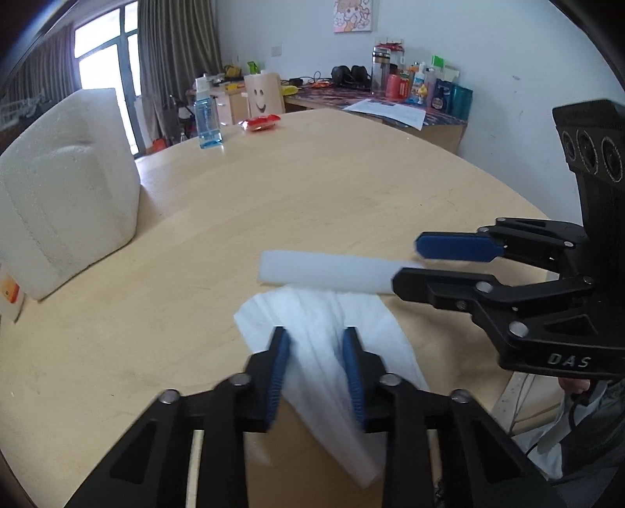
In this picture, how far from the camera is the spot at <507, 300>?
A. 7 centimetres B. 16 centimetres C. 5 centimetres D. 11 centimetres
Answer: A. 7 centimetres
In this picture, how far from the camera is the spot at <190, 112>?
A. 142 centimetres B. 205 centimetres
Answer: B. 205 centimetres
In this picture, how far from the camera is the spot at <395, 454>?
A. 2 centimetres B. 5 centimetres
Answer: B. 5 centimetres
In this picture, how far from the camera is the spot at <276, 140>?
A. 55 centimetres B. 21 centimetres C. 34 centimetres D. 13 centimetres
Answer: C. 34 centimetres
